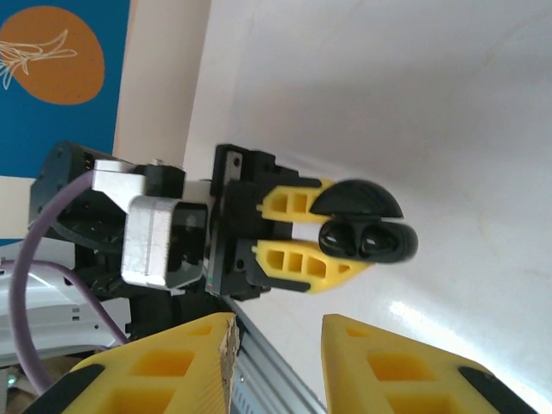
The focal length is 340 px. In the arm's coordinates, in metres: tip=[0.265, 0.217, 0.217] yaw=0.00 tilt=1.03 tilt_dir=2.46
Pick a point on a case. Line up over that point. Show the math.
Case: pixel (405, 245)
Where the gripper would land: (529, 281)
Offset right in the picture ≈ -0.011 m
Offset up in the picture ≈ 0.023 m
Picture right, in the arm's axes = (cos(yaw), sin(yaw)) = (cos(0.00), sin(0.00)) = (1.000, 0.000)
Picture up, in the arm's axes = (-sin(yaw), cos(yaw)) = (0.000, 1.000)
Move = offset right × picture right + offset up × picture up = -0.011 × (1.000, 0.000) + 0.023 × (0.000, 1.000) = (-0.011, 0.023) m
Target = tip + move = (0.265, 0.217) + (-0.011, 0.023) = (0.254, 0.240) m
Length of the move = √((-0.011)² + 0.023²) = 0.025 m
Lined up to begin with (within 0.02 m)? 0.025 ≥ 0.02, so no
